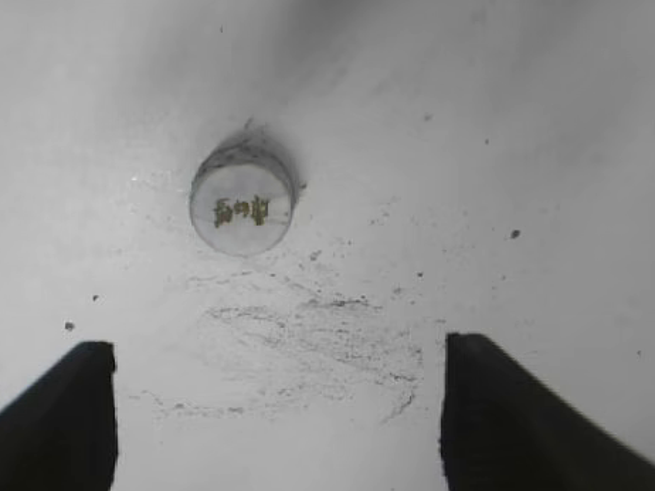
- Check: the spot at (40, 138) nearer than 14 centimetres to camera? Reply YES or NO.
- NO
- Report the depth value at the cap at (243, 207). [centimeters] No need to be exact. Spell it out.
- nineteen centimetres
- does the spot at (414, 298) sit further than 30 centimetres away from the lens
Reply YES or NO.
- NO
